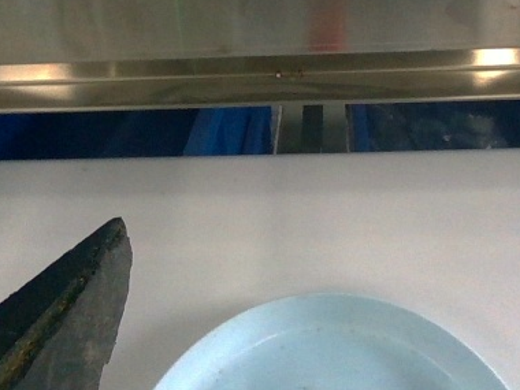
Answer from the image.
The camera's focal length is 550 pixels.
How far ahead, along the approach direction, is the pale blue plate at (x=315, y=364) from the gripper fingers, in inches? 3.5 in
